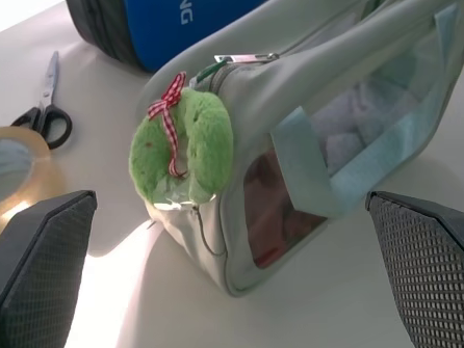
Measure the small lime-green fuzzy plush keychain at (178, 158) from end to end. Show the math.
Real span ≈ 6.1 cm
Opposite edges: (148, 202), (220, 99)
Apparent span = √((220 − 148)² + (202 − 99)²) = 126 px
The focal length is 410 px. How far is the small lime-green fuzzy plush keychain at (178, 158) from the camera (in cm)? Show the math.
Depth = focal length × real span / apparent span = 410 × 6.1 / 126 = 19.8 cm
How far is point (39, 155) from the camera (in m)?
0.333
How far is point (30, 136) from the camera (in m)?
0.347
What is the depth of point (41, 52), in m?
0.499
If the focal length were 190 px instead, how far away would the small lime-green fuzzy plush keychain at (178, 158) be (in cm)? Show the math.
Depth = focal length × real span / apparent span = 190 × 6.1 / 126 = 9.2 cm
